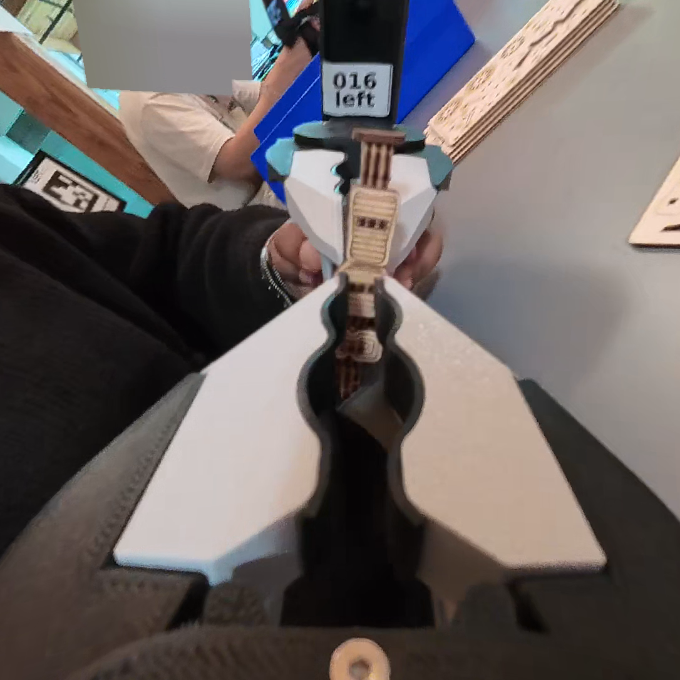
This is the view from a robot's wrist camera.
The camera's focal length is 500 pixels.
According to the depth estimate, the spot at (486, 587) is 2.4 in from the camera.
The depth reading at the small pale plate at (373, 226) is 5.9 in.
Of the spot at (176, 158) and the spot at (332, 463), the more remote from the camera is the spot at (176, 158).
